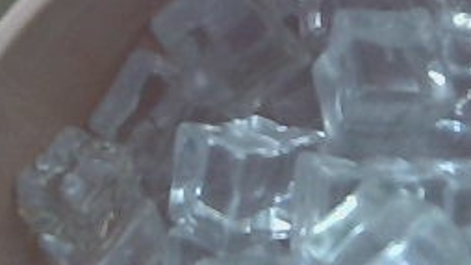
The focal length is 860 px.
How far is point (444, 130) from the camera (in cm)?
17.4
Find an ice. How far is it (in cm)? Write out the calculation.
Pixel: (381, 82)
Endpoints: (378, 11), (388, 152)
Apparent span = sqrt((388 - 378)**2 + (152 - 11)**2) = 141 px
Actual span ~ 2.9 cm
Depth = focal length * actual span / apparent span = 860 * 2.9 / 141 = 17.7 cm
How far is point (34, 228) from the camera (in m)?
0.18
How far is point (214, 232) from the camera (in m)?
0.18
